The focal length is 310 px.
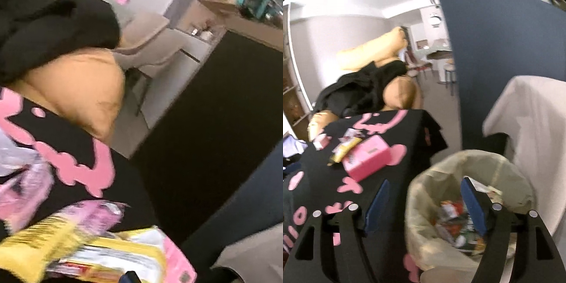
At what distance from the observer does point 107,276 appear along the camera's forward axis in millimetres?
214

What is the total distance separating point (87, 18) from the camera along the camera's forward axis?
0.51 metres

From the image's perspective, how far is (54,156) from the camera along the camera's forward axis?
0.39m

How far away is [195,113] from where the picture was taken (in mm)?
806

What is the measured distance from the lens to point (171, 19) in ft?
12.62

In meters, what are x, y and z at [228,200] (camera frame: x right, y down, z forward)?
(0.160, 0.096, 0.540)

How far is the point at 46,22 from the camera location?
52.6 centimetres

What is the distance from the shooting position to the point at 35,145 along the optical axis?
377mm

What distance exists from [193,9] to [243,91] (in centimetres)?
320.5

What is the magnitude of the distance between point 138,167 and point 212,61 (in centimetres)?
38.4

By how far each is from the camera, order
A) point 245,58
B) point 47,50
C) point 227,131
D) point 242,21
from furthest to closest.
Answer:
point 242,21 > point 245,58 > point 227,131 > point 47,50

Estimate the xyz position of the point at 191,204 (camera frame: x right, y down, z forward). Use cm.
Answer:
(10.4, 12.3, 62.9)

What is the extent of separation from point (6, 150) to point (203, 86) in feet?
2.07

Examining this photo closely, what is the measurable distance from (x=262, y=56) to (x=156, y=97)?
2338 mm

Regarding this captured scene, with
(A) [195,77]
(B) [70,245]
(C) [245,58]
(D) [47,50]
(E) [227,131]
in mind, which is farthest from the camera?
(A) [195,77]

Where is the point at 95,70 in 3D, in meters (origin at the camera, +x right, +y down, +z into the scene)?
(-0.076, -0.126, 0.541)

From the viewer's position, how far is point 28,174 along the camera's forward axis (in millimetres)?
286

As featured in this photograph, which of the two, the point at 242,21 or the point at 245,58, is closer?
the point at 245,58

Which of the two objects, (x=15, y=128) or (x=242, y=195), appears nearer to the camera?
(x=15, y=128)

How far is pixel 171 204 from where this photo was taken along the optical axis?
0.69m

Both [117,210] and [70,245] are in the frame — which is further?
[117,210]

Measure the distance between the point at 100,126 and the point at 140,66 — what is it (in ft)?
6.70

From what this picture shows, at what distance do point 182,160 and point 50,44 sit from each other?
1.324ft
